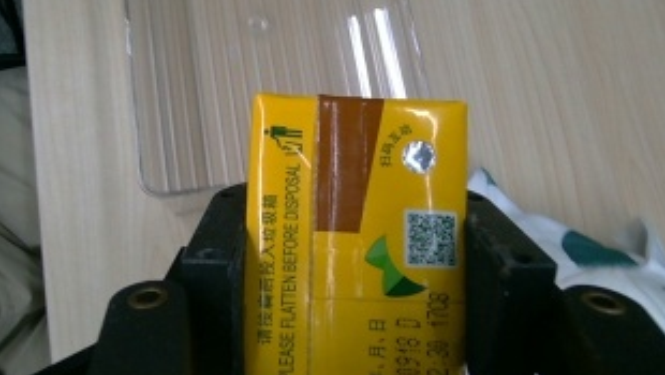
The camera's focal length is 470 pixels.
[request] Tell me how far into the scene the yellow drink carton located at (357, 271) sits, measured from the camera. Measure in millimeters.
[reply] 71
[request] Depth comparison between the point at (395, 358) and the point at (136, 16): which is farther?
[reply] point at (136, 16)
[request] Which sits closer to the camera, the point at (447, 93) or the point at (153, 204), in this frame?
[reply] point at (153, 204)
